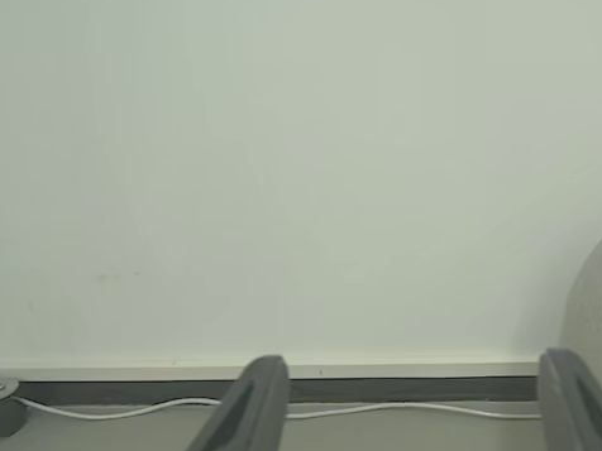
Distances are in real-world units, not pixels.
The segment joining point (98, 265) and point (350, 100) has a length of 15.9 in.
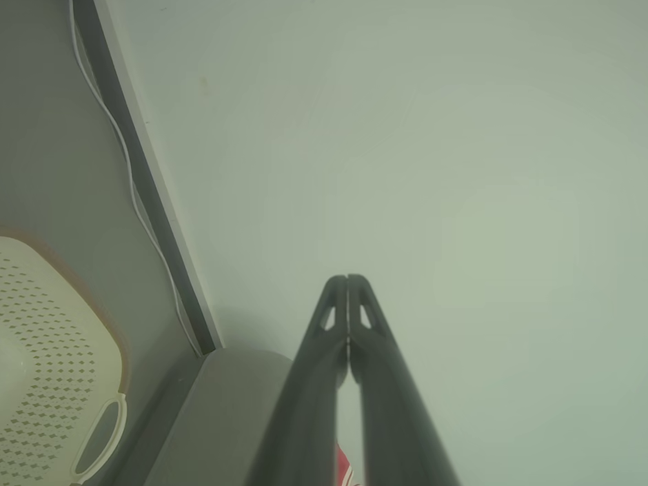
The segment joining point (22, 92) and point (345, 180) has a length of 21.4 in.
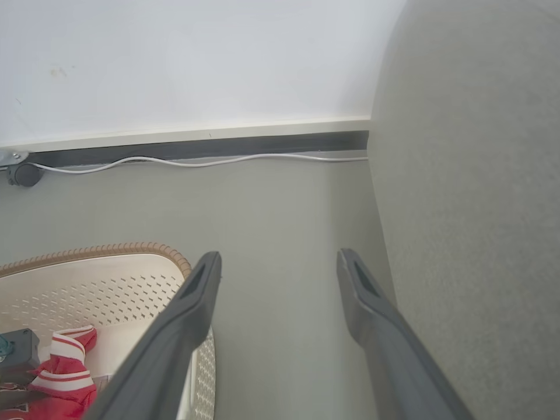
The segment joining point (91, 129) and point (480, 402) has a length of 30.5 in.
